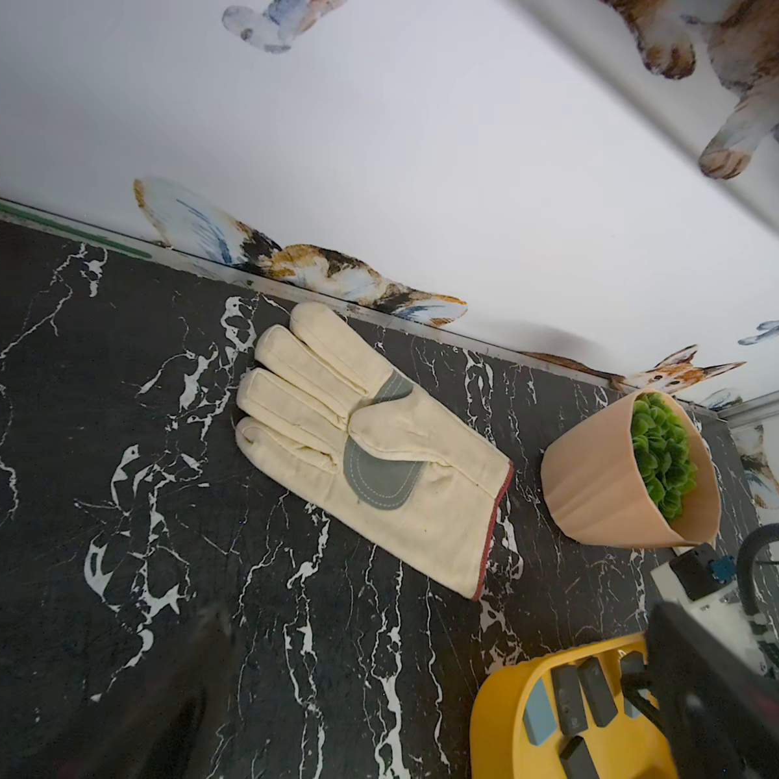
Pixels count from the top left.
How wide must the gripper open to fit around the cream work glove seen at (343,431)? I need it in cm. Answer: Maybe 12.6 cm.
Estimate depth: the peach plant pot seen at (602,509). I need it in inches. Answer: Approximately 15.0 in.
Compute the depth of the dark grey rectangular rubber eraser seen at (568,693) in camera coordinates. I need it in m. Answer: Approximately 0.371 m.
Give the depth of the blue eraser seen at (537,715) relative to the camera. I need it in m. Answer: About 0.346 m.
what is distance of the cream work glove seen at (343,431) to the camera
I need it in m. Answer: The cream work glove seen at (343,431) sits about 0.340 m away.
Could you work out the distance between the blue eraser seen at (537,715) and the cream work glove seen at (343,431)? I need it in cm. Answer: I get 26.2 cm.
